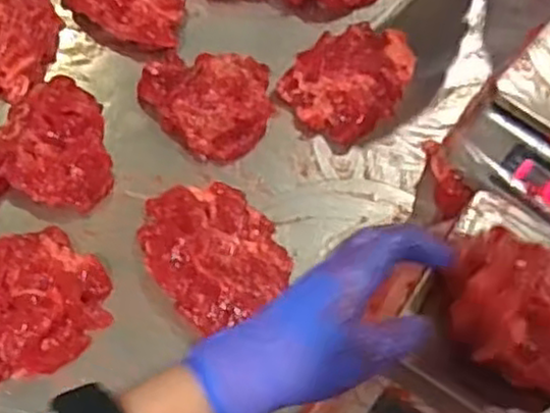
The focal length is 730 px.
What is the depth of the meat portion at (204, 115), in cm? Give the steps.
Edge pixels: (140, 103), (272, 104)
Physical size ~ 14.2 cm
Size in the image = sqrt((272 - 140)**2 + (104 - 103)**2) = 132 px
Distance from the camera = focal length * physical size / size in the image = 730 * 14.2 / 132 = 78.5 cm
